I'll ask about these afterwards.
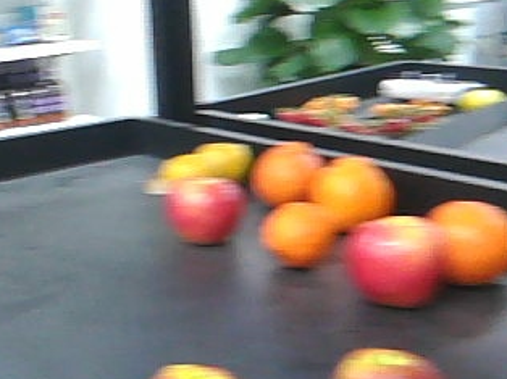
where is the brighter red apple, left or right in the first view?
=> right
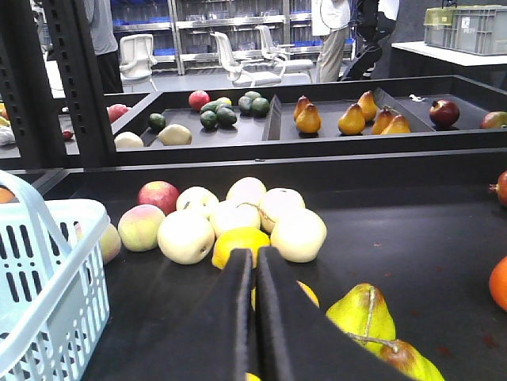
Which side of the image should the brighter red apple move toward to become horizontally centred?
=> left
